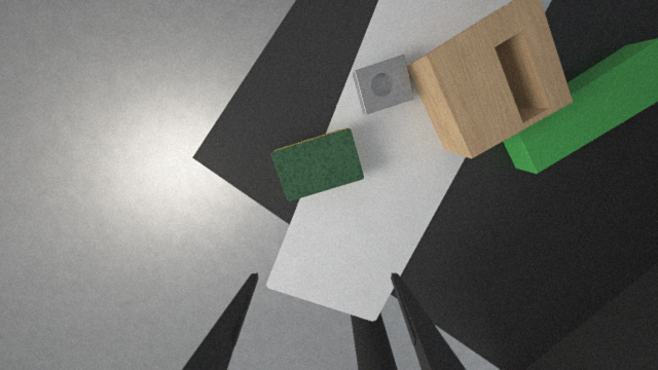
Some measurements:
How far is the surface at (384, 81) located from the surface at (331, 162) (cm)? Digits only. 12
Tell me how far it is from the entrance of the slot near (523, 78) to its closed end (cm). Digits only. 5
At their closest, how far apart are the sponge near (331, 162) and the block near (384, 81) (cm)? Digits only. 3
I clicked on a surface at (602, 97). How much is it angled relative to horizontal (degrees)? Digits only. 0
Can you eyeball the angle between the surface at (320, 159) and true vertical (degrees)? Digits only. 90
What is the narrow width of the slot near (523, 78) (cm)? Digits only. 3
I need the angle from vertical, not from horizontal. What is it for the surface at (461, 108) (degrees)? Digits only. 90
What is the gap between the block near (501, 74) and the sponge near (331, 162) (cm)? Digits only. 10
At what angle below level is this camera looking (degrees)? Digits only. 74
